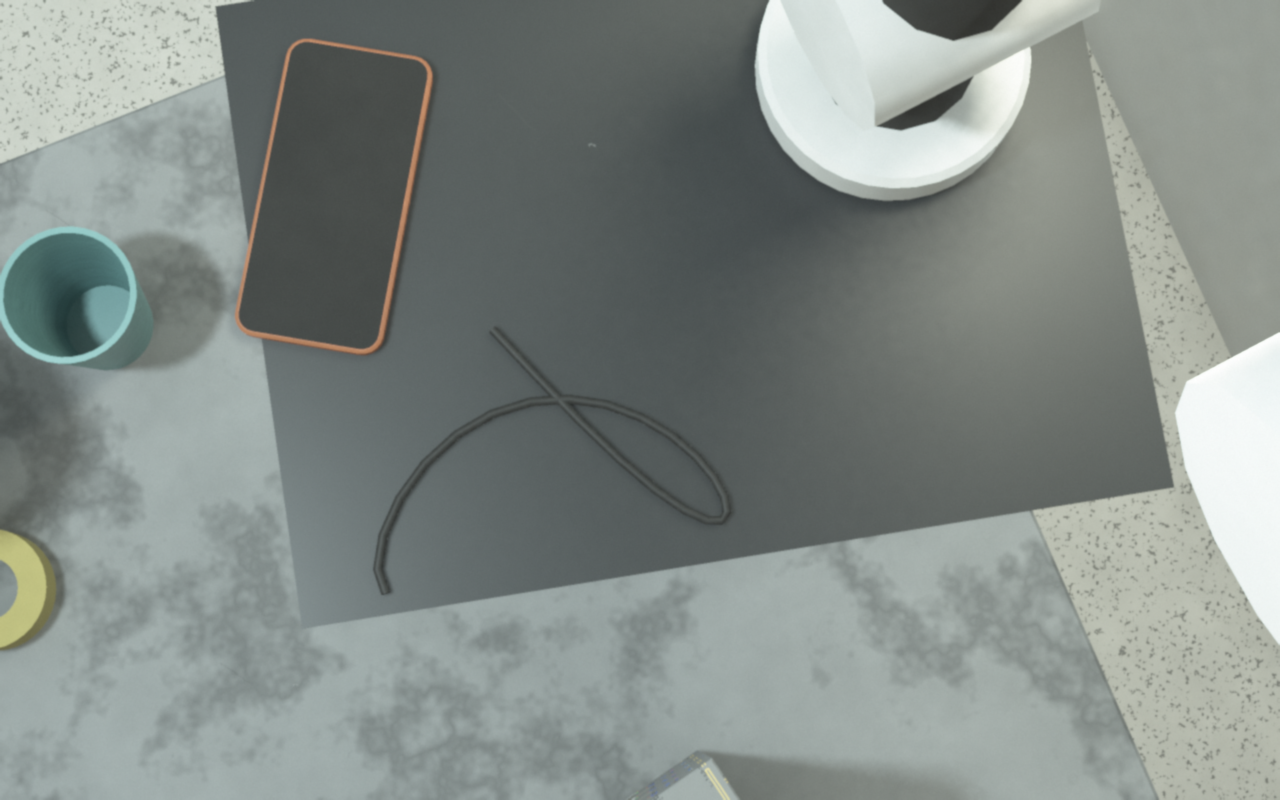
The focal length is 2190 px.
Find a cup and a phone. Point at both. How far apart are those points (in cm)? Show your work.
Cup: at (74, 301), depth ≈ 111.7 cm
Phone: at (334, 197), depth ≈ 112.1 cm
Gap in the image plane ≈ 14.2 cm
Depth gap = 112.1 - 111.7 = 0.4 cm
Total distance = √(gap in the image plane² + depth gap²) = √(14.2² + 0.4²) = 14.2 cm
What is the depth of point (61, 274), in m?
1.085
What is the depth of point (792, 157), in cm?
112.7
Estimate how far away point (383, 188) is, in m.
1.122
